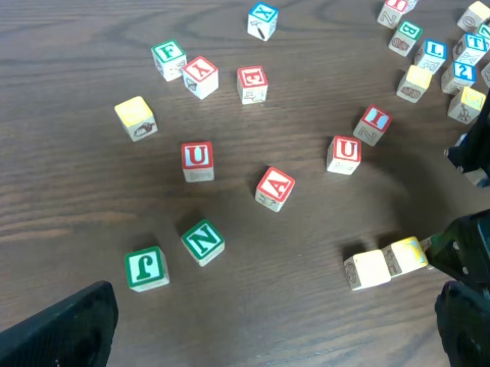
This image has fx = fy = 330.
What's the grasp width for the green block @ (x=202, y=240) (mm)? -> 30
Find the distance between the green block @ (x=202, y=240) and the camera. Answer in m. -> 0.297
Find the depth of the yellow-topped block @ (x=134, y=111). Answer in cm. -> 34.2
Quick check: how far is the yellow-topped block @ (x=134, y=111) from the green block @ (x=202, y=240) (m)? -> 0.155
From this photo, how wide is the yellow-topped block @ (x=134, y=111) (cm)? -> 2.9
